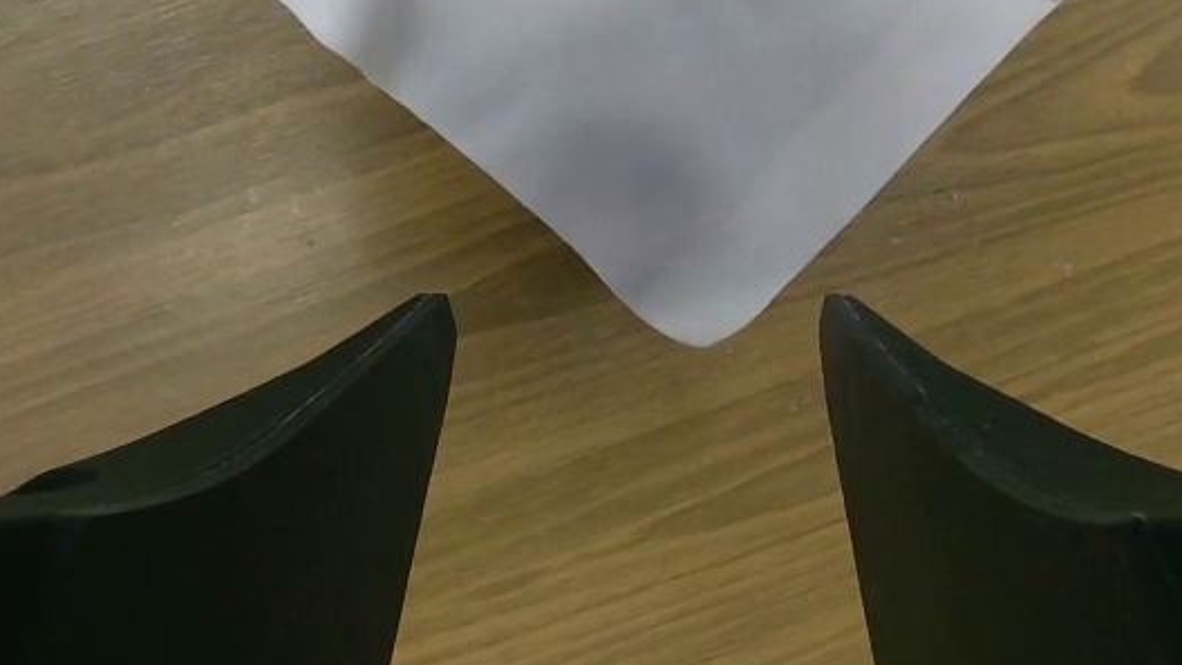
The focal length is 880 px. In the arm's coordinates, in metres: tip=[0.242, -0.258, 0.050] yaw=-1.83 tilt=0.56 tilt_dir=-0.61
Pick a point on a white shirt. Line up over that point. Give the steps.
White shirt: at (699, 106)
Spot straight below the gripper: (604, 236)
Error right in the picture ≈ 0.020 m
Error up in the picture ≈ 0.027 m
Picture right, in the arm's axes = (cos(yaw), sin(yaw)) = (cos(-1.83), sin(-1.83)) = (-0.256, -0.967)
Picture up, in the arm's axes = (-sin(yaw), cos(yaw)) = (0.967, -0.256)
Move = error right × picture right + error up × picture up = 0.020 × (-0.256, -0.967) + 0.027 × (0.967, -0.256) = (0.021, -0.026) m
New position = tip + move = (0.242, -0.258) + (0.021, -0.026) = (0.263, -0.284) m
Length of the move = √(0.021² + (-0.026)²) = 0.033 m
Lined up already (within 0.02 m)? 0.033 ≥ 0.02, so no
